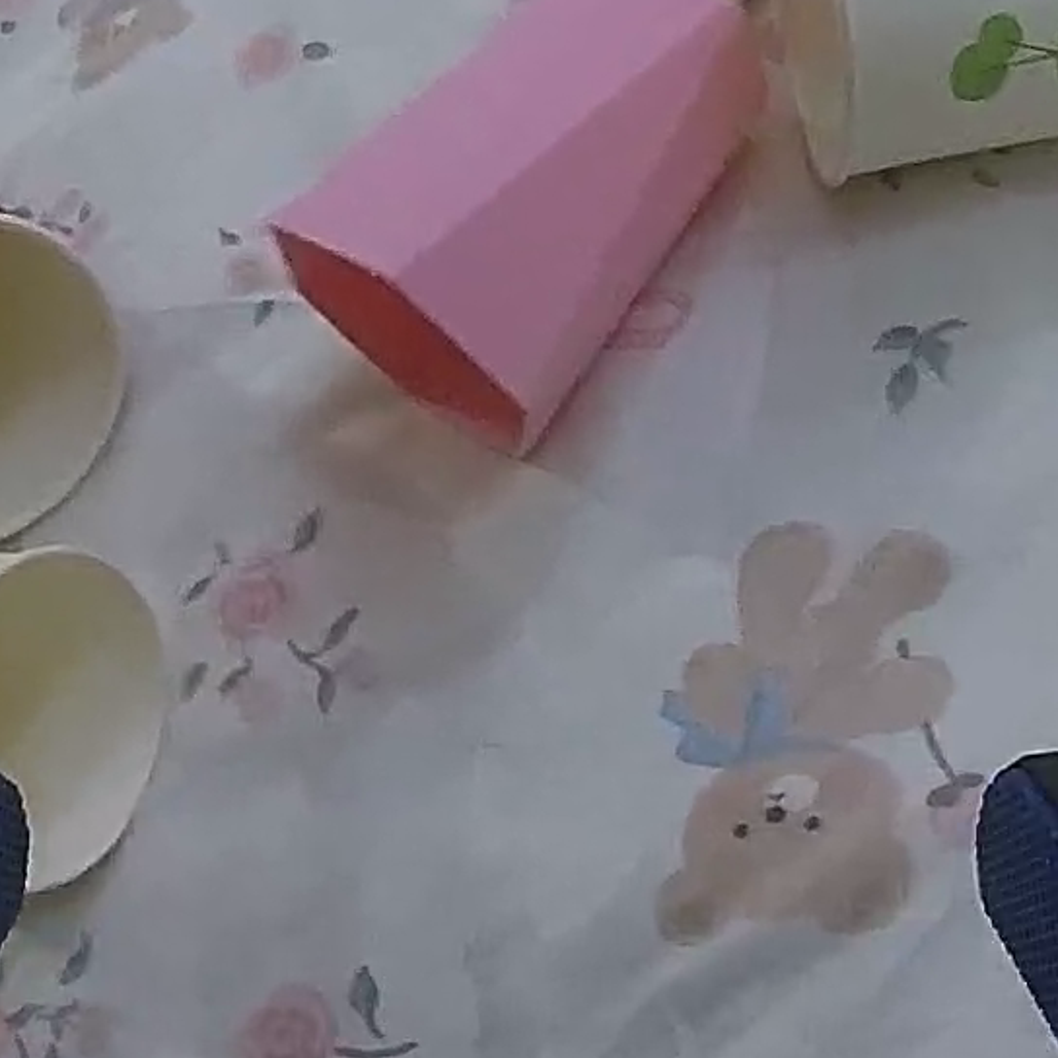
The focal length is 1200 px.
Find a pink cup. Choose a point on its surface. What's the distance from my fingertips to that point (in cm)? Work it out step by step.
Where the fingertips would meet: pixel (510, 763), depth ≈ 12.9 cm
Pink cup: pixel (528, 189), depth ≈ 21.2 cm
Ahead = object depth - fingertip depth = 21.2 - 12.9 = 8.3 cm
Right of the fingertips ≈ 0.4 cm
Down from the fingertips ≈ -8.0 cm
Straight-line distance = √(ahead² + right² + down²) = √(8.3² + 0.4² + (-8.0)²) = 11.5 cm
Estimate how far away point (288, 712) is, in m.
0.243
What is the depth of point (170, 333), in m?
0.297
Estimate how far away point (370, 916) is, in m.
0.216
